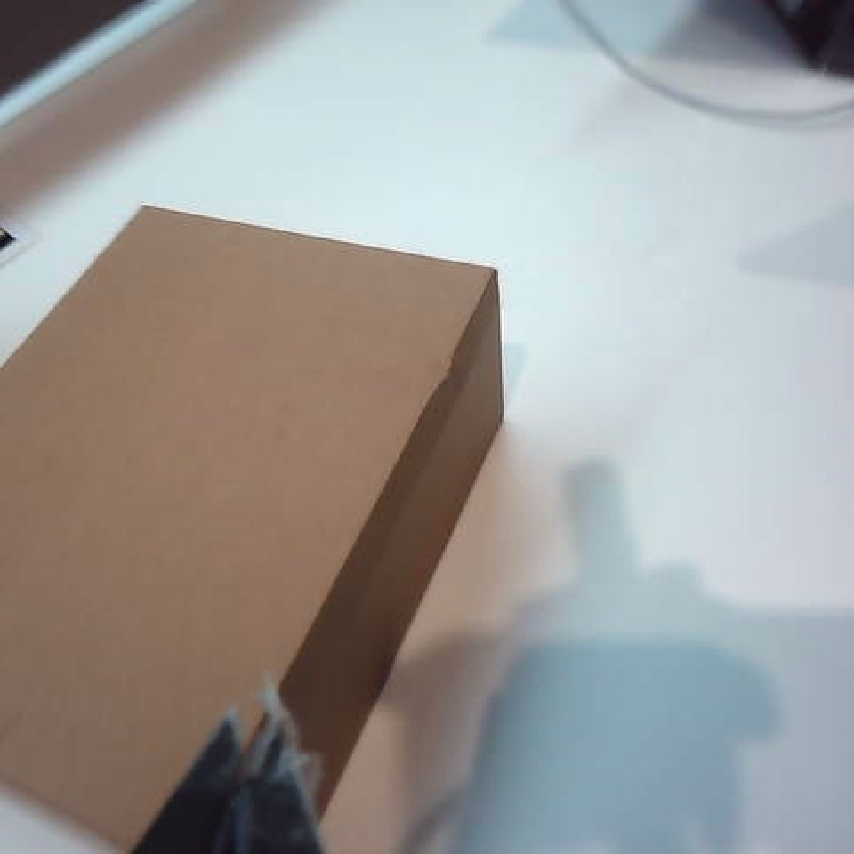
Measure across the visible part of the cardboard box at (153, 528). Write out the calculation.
Physical size ≈ 22.0 cm
Opposite edges: (12, 786), (313, 239)
Size in the image = √((313 − 12)² + (786 − 239)²) = 624 px
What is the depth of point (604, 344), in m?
0.382
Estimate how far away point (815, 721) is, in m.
0.271
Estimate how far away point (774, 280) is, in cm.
38.4
